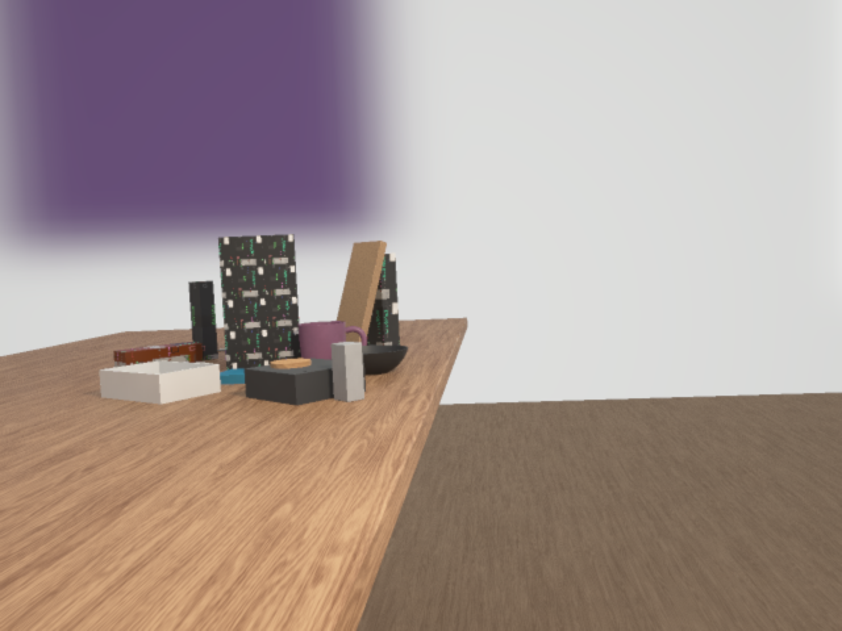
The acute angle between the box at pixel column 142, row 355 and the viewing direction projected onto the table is 46 deg.
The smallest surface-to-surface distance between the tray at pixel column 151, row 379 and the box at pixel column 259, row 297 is 14 centimeters.
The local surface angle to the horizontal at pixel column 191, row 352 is 90 deg.
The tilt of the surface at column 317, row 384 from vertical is 0 deg.
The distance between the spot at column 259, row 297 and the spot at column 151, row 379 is 31 centimeters.
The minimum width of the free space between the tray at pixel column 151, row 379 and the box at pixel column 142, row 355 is 20 centimeters.
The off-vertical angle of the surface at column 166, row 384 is 0 deg.
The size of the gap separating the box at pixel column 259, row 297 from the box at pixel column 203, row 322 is 15 centimeters.
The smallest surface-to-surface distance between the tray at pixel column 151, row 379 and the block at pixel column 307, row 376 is 7 centimeters.
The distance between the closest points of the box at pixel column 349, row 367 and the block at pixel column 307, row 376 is 1 centimeter.
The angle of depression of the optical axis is 4 deg.
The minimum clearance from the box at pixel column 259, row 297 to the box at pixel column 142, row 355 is 11 centimeters.
